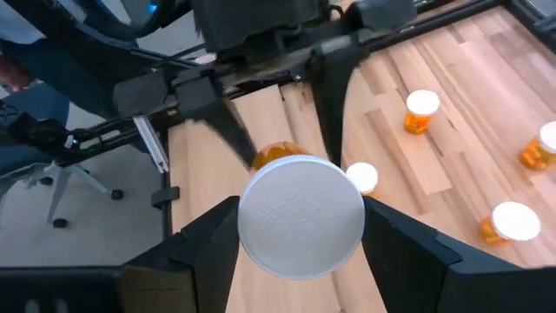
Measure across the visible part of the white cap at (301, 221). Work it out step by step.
Physical span ≈ 4.4 cm
Opposite edges: (301, 155), (301, 279)
Span in pixels = 279 − 155 = 124 px
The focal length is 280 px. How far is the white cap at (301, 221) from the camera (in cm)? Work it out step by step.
Distance from the camera = focal length × physical span / span in pixels = 280 × 4.4 / 124 = 9.9 cm
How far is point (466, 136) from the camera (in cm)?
45.0
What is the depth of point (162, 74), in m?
0.167
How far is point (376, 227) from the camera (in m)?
0.089
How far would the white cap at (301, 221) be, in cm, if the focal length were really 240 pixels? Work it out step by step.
Distance from the camera = focal length × physical span / span in pixels = 240 × 4.4 / 124 = 8.5 cm
